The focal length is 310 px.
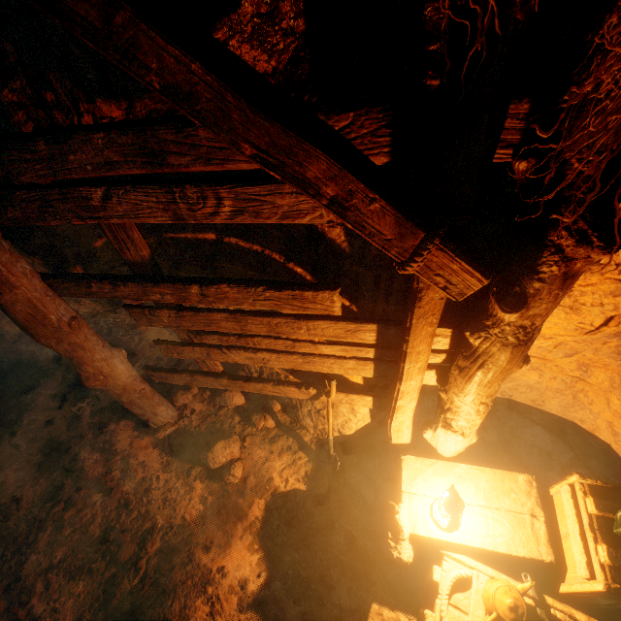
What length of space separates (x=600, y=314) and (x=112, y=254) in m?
3.90

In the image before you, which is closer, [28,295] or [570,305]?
[570,305]

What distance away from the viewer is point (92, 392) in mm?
4602

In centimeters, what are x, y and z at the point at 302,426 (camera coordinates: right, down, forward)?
(-10, 139, 372)

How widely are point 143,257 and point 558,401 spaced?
4.07 meters

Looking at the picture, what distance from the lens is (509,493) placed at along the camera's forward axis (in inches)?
100.0

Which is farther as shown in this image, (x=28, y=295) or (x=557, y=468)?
(x=557, y=468)

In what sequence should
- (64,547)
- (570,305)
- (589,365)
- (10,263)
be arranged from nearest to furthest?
1. (570,305)
2. (10,263)
3. (589,365)
4. (64,547)

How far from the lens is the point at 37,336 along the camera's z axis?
8.55ft

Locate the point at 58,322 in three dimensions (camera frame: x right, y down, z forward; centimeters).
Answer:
(-212, 10, 261)

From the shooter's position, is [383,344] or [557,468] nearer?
[383,344]

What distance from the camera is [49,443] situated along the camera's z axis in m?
4.02

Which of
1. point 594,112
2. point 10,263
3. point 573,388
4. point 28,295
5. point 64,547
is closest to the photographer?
point 594,112

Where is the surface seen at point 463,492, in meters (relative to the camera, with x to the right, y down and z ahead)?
(1.27, 1.52, 2.59)

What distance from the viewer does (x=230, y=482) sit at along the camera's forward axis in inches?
137

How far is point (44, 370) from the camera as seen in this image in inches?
197

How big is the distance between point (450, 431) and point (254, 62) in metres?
2.61

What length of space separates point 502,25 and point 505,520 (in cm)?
305

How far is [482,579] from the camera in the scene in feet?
7.39

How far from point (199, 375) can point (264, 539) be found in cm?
170

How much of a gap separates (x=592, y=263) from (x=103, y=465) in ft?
16.2

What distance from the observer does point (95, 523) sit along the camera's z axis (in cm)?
343

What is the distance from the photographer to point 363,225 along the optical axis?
45.7 inches
